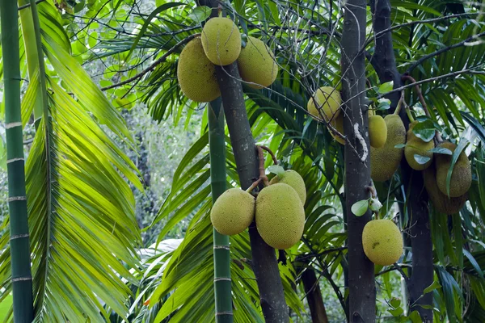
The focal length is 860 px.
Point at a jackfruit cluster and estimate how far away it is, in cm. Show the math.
Position in the image: (222, 55)
Endpoints: (177, 68), (272, 52)
Apparent size = sqrt((272 - 177)**2 + (68 - 52)**2) = 96 px
Physical size ~ 48.5 cm
Depth = focal length * physical size / apparent size = 860 * 48.5 / 96 = 434.5 cm
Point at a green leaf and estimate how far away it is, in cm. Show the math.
Position in the image: (454, 161)
Endpoints: (446, 194), (462, 137)
Apparent size = sqrt((462 - 446)**2 + (194 - 137)**2) = 59 px
Physical size ~ 33.6 cm
Depth = focal length * physical size / apparent size = 860 * 33.6 / 59 = 489.8 cm
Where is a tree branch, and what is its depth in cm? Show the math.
Position in the image: (153, 64)
Endpoints: (101, 90), (200, 34)
Apparent size = sqrt((200 - 101)**2 + (90 - 34)**2) = 114 px
Physical size ~ 60.4 cm
Depth = focal length * physical size / apparent size = 860 * 60.4 / 114 = 455.6 cm
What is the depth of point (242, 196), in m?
4.009
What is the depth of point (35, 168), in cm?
475.9
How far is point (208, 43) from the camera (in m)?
4.120
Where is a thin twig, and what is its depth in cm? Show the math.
Position in the image: (417, 23)
Endpoints: (364, 44), (478, 12)
Apparent size = sqrt((478 - 364)**2 + (44 - 12)**2) = 118 px
Physical size ~ 59.7 cm
Depth = focal length * physical size / apparent size = 860 * 59.7 / 118 = 435.1 cm
